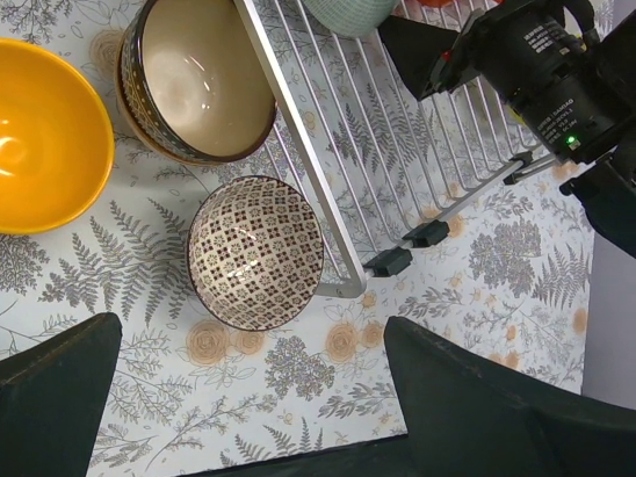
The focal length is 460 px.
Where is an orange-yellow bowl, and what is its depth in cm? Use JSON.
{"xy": [5, 131], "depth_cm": 28.9}
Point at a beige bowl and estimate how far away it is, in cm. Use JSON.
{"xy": [196, 88], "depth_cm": 33.0}
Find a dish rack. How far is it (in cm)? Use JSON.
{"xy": [392, 164], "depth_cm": 48.2}
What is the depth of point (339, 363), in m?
0.462
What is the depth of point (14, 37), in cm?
30.8
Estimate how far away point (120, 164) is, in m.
0.347
